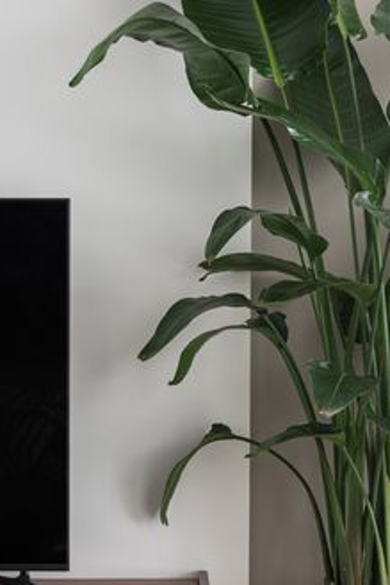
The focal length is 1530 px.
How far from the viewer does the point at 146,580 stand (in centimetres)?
371

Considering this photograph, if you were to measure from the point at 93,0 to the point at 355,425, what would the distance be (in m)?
1.22

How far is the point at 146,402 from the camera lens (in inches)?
148

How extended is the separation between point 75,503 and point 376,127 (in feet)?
3.80

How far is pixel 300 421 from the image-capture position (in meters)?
3.81

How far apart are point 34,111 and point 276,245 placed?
68 centimetres

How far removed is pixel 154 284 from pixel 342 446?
0.65m

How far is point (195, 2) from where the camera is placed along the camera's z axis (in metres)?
3.57

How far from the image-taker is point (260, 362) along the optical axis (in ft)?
12.5

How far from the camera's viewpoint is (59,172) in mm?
3747

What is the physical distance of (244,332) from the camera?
3.76 metres

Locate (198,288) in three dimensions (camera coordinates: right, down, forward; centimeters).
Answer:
(1, -1, 374)

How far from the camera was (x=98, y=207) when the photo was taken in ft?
12.3

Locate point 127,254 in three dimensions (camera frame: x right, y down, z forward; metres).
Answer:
(-0.17, -0.09, 3.75)

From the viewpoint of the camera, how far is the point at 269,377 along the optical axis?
3814 millimetres

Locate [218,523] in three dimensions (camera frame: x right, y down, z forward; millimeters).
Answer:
(57, 569, 3741)

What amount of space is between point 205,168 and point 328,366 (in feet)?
2.42

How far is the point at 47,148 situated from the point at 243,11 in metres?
0.59
